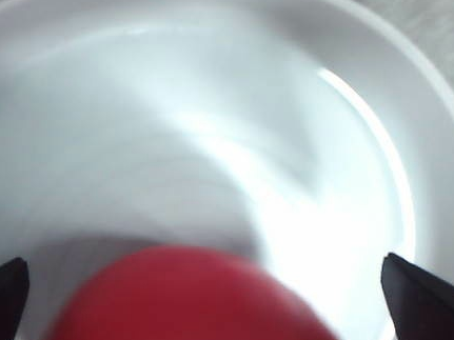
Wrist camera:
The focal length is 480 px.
* **required vertical gripper shift to the plate at pixel (x=178, y=112), wrist frame:** 37 millimetres up
* **the plate at pixel (x=178, y=112) approach-axis distance ahead of gripper:** 19 millimetres
* **hand-frame displacement to the tomato at pixel (x=194, y=333):** 4 millimetres to the left / 1 millimetre down / 23 millimetres back
